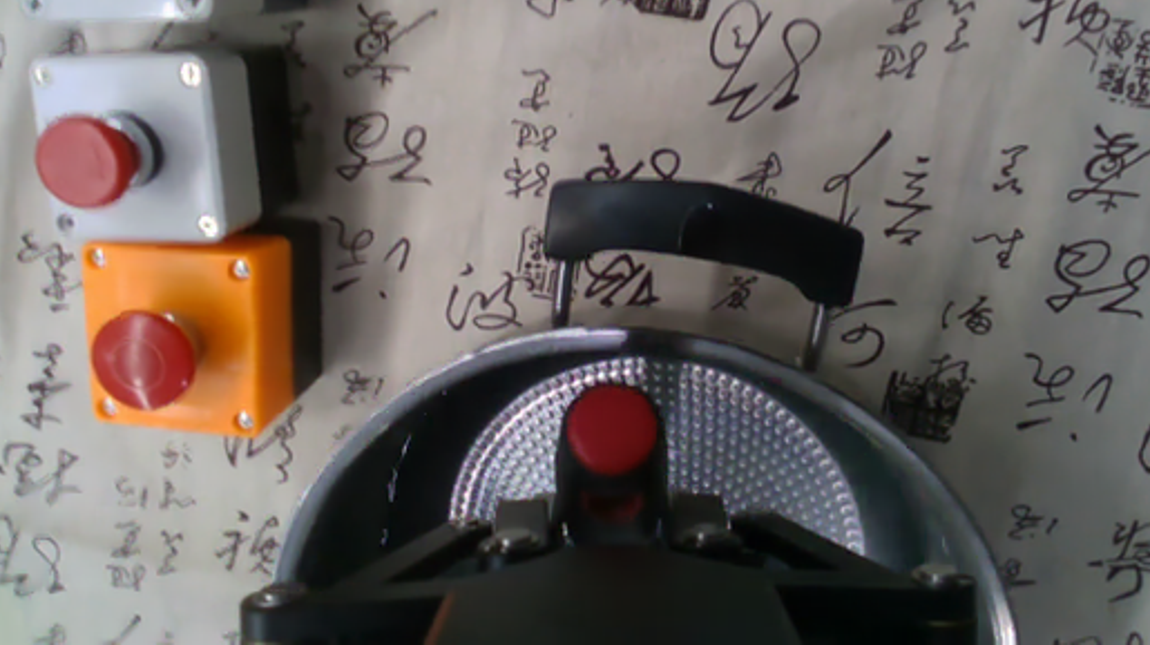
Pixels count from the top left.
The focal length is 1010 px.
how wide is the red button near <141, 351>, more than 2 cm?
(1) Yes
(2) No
(1) Yes
